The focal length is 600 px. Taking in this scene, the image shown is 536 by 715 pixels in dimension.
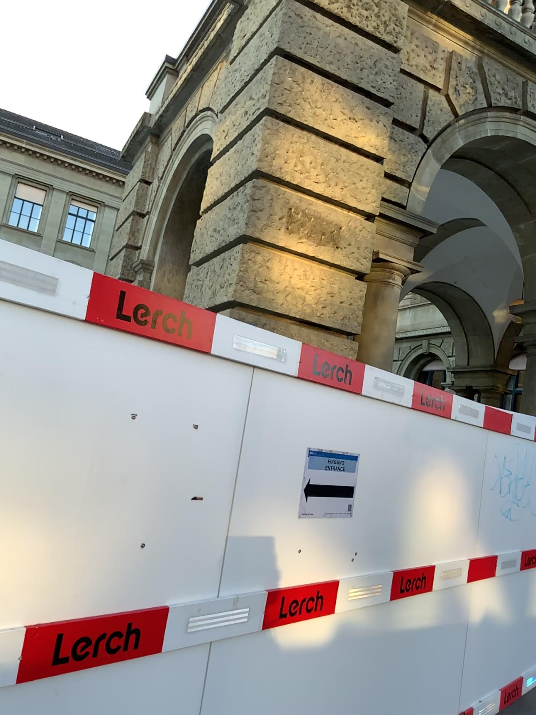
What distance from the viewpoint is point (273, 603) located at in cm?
240

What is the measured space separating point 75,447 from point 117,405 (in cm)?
18

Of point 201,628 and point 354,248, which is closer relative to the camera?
point 201,628

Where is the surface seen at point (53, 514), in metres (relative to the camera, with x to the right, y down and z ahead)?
(-0.60, 0.46, 1.67)

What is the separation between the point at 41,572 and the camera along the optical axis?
5.41 ft

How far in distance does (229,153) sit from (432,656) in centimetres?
395

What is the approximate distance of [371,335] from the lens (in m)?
4.95

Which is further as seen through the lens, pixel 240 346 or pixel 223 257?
pixel 223 257

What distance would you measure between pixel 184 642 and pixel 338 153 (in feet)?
12.8

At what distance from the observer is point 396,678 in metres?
3.19

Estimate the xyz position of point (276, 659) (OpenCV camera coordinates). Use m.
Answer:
(0.04, 1.26, 2.43)

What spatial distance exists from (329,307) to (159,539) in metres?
3.05

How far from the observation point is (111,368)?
5.96 ft

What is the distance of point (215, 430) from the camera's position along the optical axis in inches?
84.6

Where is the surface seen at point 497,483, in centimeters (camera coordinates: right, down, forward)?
(160, 93, 416)

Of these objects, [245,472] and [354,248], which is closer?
[245,472]

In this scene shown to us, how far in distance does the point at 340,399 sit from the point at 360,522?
63 centimetres

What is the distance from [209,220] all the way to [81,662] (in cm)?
362

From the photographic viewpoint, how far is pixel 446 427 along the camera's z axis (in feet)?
11.7

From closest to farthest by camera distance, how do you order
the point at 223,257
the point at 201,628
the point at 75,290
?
the point at 75,290
the point at 201,628
the point at 223,257

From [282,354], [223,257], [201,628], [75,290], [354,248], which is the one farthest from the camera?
[354,248]

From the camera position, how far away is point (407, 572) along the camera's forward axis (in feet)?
10.7

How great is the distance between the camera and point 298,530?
2520mm
